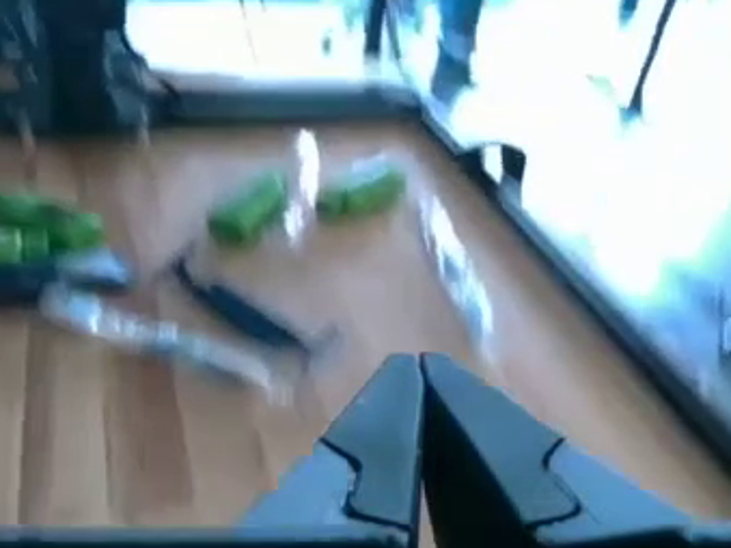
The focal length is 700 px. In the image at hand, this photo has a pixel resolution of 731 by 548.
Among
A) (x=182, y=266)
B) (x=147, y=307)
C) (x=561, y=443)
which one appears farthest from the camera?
(x=182, y=266)

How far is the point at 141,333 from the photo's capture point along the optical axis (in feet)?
1.52

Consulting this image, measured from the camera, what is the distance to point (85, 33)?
638mm

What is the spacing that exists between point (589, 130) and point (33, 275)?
3.01m

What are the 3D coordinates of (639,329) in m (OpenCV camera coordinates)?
(0.208, 0.042, 0.531)

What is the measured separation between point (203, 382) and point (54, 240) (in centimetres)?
17.3

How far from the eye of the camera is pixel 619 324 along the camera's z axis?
0.54 m

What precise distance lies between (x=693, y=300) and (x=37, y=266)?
6.789 ft

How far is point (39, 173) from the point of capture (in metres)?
0.62

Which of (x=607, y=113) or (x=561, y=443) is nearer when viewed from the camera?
(x=561, y=443)

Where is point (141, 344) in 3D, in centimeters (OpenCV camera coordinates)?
(-14.8, 4.6, 45.9)

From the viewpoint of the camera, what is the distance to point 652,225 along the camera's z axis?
2487mm

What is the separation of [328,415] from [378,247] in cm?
19.8

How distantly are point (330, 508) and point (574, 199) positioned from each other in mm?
2652

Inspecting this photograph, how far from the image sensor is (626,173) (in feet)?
9.23

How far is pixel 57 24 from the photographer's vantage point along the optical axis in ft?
2.06

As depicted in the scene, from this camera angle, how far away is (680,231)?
248.6cm

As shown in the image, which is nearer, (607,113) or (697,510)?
(697,510)

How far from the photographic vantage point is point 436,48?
307.6 cm

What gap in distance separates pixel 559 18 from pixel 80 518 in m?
3.91

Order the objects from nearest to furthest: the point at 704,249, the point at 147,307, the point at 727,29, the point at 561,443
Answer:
the point at 561,443
the point at 147,307
the point at 704,249
the point at 727,29

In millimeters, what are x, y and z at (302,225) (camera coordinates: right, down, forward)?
(-54, -42, 599)

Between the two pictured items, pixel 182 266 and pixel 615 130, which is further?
pixel 615 130
